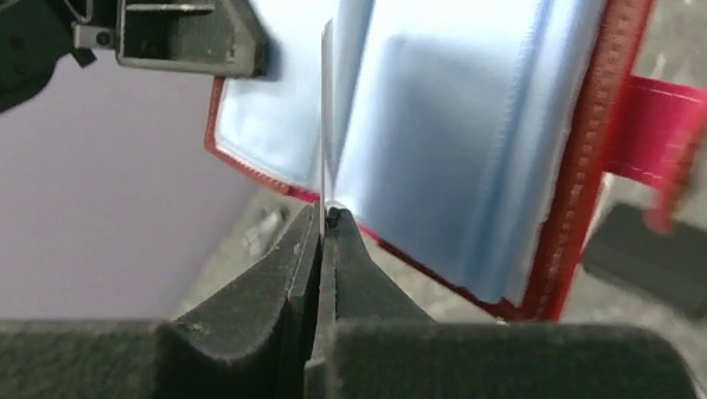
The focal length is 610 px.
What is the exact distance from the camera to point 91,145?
74.0 cm

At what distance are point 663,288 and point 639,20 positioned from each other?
0.971ft

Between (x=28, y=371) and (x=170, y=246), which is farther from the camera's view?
(x=170, y=246)

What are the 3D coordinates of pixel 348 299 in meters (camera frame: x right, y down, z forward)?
(-0.001, 0.014, 0.090)

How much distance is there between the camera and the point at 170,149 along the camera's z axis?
31.45 inches

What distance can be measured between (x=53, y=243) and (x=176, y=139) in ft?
0.645

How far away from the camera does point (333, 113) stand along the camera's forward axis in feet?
0.580

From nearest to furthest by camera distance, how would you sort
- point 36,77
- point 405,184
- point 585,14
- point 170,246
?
point 585,14 → point 405,184 → point 36,77 → point 170,246

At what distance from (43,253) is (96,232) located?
0.208 feet

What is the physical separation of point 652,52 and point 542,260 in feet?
1.471

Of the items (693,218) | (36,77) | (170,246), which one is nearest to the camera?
(36,77)

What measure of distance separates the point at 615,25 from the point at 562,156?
0.029 metres

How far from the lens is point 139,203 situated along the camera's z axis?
2.569ft

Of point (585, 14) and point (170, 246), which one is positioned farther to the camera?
point (170, 246)

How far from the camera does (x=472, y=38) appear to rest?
143 mm

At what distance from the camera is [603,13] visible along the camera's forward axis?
0.123 meters

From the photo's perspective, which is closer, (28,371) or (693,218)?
(28,371)

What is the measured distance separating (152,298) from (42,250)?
0.151 meters

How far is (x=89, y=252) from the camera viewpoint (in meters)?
0.753

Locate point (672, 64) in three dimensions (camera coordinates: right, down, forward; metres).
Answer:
(0.259, -0.109, 0.481)

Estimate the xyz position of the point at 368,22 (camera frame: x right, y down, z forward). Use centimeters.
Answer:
(0.4, -5.2, 17.3)

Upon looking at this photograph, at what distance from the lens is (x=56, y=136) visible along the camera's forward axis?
2.350ft

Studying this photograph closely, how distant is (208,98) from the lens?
2.694 feet
